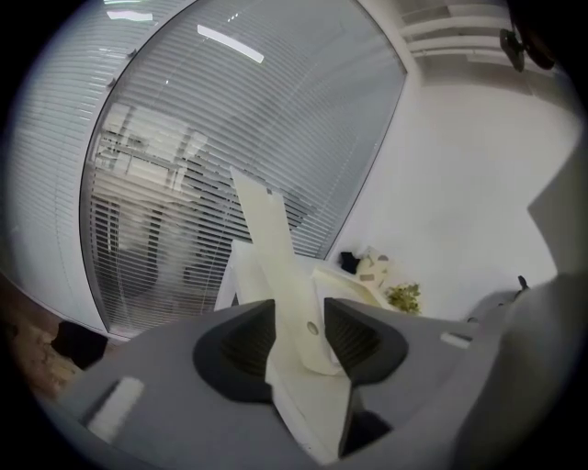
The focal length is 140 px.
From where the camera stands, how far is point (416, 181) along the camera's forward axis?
2.260 ft

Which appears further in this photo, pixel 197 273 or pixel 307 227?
pixel 307 227

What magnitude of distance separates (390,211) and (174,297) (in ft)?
4.157

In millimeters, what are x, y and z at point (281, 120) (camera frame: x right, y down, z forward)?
(-49, -394, 403)

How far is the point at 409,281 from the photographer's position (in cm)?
60.4

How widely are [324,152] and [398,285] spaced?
2.334 feet

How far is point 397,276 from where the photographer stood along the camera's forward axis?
661 mm

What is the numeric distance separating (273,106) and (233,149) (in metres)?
0.201

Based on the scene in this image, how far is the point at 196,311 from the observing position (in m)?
0.521

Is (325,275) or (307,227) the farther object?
(307,227)

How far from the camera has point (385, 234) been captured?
0.793m

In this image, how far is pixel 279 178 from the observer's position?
1.617 feet

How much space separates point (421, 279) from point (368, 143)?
78.2 cm

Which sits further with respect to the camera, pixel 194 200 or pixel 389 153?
pixel 389 153

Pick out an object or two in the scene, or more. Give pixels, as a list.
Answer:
- lid (271, 253)

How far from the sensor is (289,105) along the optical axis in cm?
38.7

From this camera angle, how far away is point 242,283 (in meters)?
0.308

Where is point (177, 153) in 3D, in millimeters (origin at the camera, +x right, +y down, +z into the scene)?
(-348, -237, 301)
